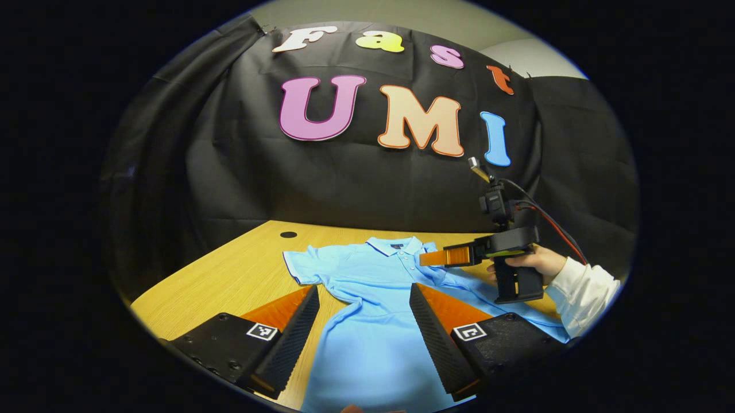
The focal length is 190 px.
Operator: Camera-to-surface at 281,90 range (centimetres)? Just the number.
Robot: 49.6
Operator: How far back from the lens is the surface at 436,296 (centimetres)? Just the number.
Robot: 11.6
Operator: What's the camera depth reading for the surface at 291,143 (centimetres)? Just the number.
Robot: 55.4
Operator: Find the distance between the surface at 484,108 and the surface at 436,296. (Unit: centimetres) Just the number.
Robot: 85.2
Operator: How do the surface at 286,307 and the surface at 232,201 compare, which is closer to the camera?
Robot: surface at 286,307
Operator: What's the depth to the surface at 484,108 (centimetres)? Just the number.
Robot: 55.0
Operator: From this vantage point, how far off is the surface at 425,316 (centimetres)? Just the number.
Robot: 9.8
